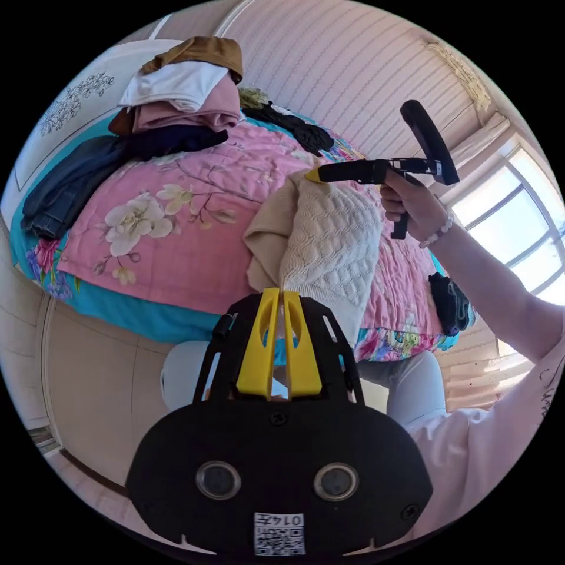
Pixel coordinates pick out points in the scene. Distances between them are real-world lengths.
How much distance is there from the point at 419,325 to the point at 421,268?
31.0cm

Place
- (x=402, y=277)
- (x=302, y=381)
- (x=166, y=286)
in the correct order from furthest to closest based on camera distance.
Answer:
1. (x=402, y=277)
2. (x=166, y=286)
3. (x=302, y=381)

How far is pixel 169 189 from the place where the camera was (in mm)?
200

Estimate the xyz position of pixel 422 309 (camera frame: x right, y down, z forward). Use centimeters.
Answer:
(44.6, 7.3, 42.5)

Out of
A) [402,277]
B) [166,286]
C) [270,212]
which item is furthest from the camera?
[402,277]

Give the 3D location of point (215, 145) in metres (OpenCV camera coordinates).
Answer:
(-0.174, -0.354, 0.300)

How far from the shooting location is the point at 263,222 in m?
0.216

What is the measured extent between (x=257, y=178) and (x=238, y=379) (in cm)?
35.9

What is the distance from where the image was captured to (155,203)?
0.183 m

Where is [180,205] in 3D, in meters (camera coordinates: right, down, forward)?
(-0.160, -0.124, 0.203)

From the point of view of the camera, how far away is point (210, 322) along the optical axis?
20.2cm

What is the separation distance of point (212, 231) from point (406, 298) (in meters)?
0.499

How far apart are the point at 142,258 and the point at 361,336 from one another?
390 millimetres

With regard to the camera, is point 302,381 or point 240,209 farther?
point 240,209

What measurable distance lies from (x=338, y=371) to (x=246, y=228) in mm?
239

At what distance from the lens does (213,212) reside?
228 mm

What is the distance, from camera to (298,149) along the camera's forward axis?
1.568 ft

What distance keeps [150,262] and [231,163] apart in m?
0.283

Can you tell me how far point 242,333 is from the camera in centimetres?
8.1

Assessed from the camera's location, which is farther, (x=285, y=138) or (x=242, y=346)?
(x=285, y=138)

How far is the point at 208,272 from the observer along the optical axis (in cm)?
20.1

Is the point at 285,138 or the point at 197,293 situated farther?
the point at 285,138

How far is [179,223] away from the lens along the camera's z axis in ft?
0.649
